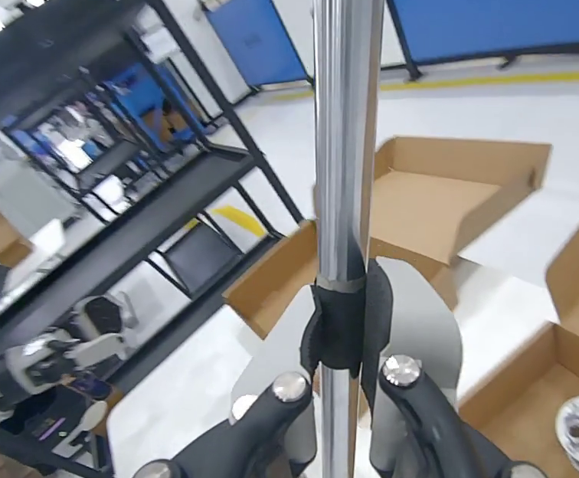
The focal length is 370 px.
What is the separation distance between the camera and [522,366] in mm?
302

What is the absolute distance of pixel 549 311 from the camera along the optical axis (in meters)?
0.364

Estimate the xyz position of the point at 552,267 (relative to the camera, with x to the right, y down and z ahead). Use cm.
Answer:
(22.7, 2.6, 28.7)

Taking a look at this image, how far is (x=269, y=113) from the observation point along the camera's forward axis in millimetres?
3744

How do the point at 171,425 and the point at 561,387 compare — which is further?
the point at 171,425

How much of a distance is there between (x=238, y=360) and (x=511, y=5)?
2227 mm

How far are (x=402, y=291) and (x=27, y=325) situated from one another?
0.990 meters

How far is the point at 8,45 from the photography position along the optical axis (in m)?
0.792

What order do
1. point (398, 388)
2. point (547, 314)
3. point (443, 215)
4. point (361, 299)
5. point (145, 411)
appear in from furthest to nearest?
point (145, 411)
point (443, 215)
point (547, 314)
point (361, 299)
point (398, 388)

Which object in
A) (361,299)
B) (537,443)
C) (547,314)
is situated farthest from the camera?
(547,314)

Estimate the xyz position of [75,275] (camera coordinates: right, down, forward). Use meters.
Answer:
(-0.496, 0.092, 0.939)

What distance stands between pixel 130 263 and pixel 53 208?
8.121 feet

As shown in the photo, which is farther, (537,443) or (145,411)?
(145,411)

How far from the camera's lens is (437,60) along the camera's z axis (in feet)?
7.842

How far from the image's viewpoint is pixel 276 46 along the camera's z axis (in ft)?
12.165

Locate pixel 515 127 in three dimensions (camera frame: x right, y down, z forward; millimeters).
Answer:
(1030, -517, 1590)

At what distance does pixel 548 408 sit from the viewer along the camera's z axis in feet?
0.971

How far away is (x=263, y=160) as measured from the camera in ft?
2.816

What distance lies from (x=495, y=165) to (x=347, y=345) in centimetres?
50.8

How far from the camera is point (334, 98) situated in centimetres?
9.2

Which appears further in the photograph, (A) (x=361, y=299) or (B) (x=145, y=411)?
(B) (x=145, y=411)

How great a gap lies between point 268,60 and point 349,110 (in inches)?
166.63

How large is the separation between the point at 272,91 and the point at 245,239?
109.86 inches
